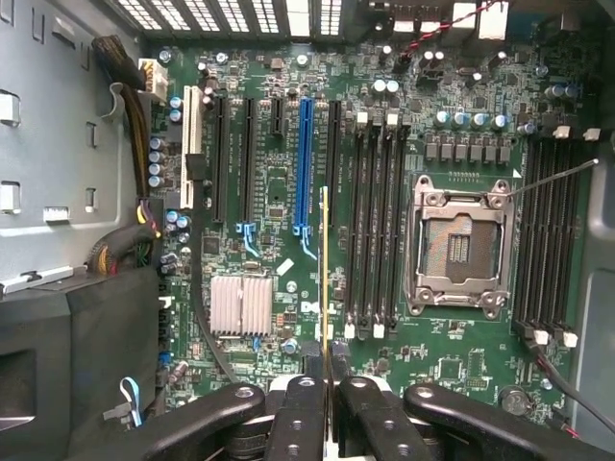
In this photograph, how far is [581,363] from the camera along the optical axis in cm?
27.3

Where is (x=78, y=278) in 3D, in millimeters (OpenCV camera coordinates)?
(-124, 23, 204)

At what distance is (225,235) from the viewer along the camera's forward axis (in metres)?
0.28

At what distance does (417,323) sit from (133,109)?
0.25 m

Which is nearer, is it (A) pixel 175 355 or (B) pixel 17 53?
(B) pixel 17 53

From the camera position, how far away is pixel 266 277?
0.932ft

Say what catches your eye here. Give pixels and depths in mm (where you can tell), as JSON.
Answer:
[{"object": "ram", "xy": [326, 270]}, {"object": "green motherboard", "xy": [280, 192], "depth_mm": 280}, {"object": "open processor socket", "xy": [460, 245], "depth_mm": 275}]

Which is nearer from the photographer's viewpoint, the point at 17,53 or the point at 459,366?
the point at 17,53

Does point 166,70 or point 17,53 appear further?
point 166,70

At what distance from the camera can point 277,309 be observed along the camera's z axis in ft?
0.94

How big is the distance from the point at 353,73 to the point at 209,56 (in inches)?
4.13

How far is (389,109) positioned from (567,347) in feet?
0.72

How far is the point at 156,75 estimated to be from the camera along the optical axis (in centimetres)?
25.5

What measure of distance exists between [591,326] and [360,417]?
0.26m

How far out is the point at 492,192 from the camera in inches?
10.68

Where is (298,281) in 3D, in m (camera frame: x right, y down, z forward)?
(-0.006, 0.035, 0.284)

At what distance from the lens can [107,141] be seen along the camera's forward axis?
0.24 metres

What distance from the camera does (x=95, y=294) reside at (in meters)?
0.19
